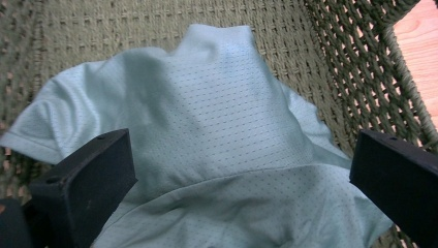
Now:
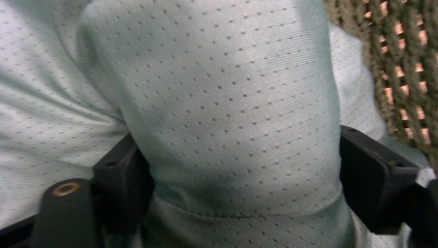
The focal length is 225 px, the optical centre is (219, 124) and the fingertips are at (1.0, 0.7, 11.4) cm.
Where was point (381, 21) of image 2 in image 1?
[346, 98]
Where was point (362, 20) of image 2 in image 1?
[336, 97]
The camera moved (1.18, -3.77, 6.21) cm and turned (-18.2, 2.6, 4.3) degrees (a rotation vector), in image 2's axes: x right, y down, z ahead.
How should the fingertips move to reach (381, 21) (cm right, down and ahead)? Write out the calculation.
Match in image 1: (346, 98)
Lens distortion: small
Without the rotation = (346, 98) rotated by (18.2, -2.6, -4.3) degrees = (339, 12)
Parallax in x = 339 - 381 = -42 px
Pixels from centre = 339 - 219 = 120 px
Depth = (focal length · move right - pixels from centre · move ahead) / parallax = (225 · 1.18 - 120 · 6.21) / (-42) = (265.5 - 745.2) / (-42) = -479.7 / (-42) = 11.4 cm
Right of the camera = (x - centre x) · depth / focal length = (381 - 219) · 11.4 / 225 = 8.2 cm
Down from the camera = (y - centre y) · depth / focal length = (21 - 124) · 11.4 / 225 = -5.2 cm
From the fingertips = (right, down, depth) - fingertips = (8.2, -5.2, 11.4) - (1.0, 0.7, 11.4) = (7.2, -5.9, 0.0) cm
Between the fingers? no
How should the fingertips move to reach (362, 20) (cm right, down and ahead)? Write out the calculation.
Match in image 1: (336, 97)
Lens distortion: small
Without the rotation = (336, 97) rotated by (18.2, -2.6, -4.3) degrees = (329, 11)
Parallax in x = 329 - 362 = -33 px
Pixels from centre = 329 - 219 = 110 px
Depth = (focal length · move right - pixels from centre · move ahead) / parallax = (225 · 1.18 - 110 · 6.21) / (-33) = (265.5 - 683.1) / (-33) = -417.6 / (-33) = 12.7 cm
Right of the camera = (x - centre x) · depth / focal length = (362 - 219) · 12.7 / 225 = 8.1 cm
Down from the camera = (y - centre y) · depth / focal length = (20 - 124) · 12.7 / 225 = -5.9 cm
From the fingertips = (right, down, depth) - fingertips = (8.1, -5.9, 12.7) - (1.0, 0.7, 11.4) = (7.1, -6.6, 1.3) cm
Between the fingers? no
